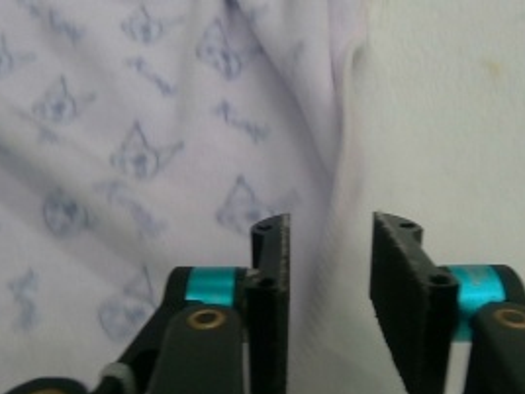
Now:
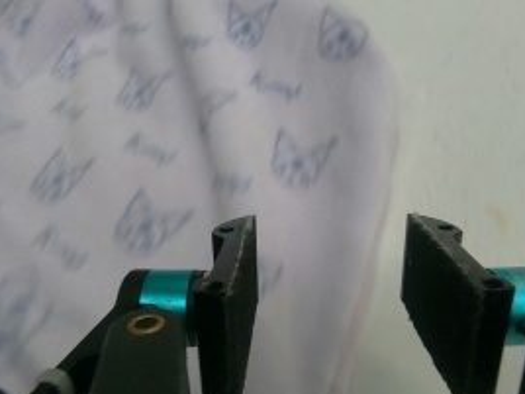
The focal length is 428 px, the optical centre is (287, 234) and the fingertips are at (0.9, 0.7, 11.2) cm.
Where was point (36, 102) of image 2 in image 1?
[34, 22]
